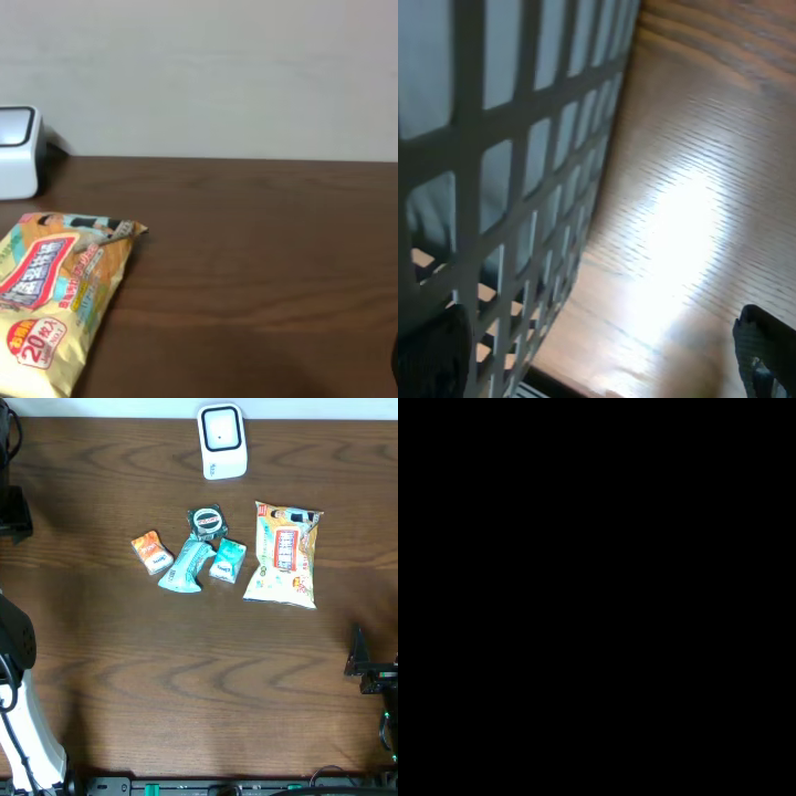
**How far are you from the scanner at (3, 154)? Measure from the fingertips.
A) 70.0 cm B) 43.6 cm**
B

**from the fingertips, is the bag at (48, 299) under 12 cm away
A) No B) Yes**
A

